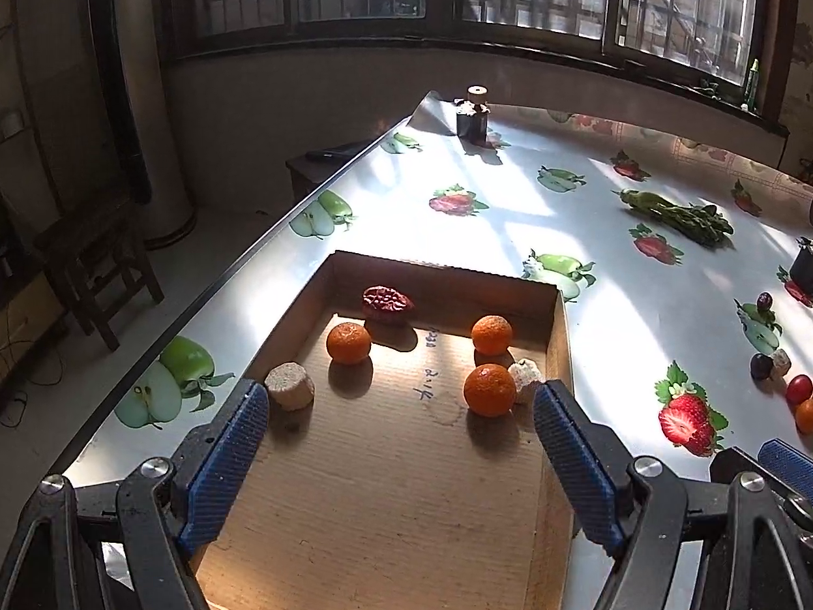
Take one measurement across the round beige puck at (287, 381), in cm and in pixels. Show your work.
True size ≈ 3.4 cm
Edge pixels: (279, 365), (301, 409)
Apparent size = √((301 - 279)² + (409 - 365)²) = 49 px
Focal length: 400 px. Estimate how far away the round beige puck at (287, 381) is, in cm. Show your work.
Depth = focal length · true size / apparent size = 400 · 3.4 / 49 = 27.8 cm
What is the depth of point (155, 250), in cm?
174.8
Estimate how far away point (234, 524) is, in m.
0.195
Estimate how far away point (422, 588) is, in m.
0.171
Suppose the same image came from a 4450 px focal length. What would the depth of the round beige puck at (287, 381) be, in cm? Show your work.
Depth = focal length · true size / apparent size = 4450 · 3.4 / 49 = 308.8 cm
